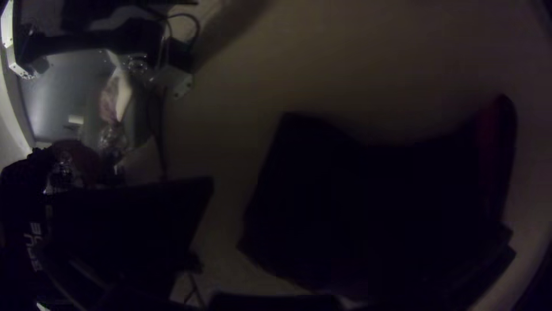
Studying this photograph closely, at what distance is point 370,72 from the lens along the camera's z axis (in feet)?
0.59

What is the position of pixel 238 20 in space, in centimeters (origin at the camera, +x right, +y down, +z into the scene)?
(-6.0, -17.8, 27.6)

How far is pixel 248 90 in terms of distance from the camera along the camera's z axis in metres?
0.25

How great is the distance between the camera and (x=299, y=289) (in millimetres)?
184

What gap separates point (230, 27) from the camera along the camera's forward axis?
281 mm

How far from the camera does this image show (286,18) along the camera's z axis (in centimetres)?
23.5

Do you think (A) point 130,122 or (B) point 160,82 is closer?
(B) point 160,82

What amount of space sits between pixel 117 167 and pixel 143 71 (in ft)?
1.45

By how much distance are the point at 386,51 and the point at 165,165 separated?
1.254 feet

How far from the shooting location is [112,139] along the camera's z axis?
132.7 centimetres

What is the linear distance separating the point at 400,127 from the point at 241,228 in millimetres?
219

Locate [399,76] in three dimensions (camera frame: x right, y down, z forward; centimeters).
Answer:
(12.4, -5.6, 16.5)

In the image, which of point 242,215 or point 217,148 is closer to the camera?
point 242,215

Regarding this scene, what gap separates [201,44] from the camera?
0.31 meters

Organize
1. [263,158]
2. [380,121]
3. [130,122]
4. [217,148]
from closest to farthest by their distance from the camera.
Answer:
[380,121] → [263,158] → [217,148] → [130,122]

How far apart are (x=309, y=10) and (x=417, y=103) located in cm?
17.4

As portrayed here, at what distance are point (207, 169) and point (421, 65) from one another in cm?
29.8

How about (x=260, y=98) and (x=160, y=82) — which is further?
(x=160, y=82)

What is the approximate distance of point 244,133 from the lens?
0.24 metres

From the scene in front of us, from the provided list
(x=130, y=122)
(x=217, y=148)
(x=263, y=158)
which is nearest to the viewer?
(x=263, y=158)

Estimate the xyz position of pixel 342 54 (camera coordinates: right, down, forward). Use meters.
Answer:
(0.073, -0.085, 0.196)

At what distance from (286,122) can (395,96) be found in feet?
0.39

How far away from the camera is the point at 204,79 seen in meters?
0.29
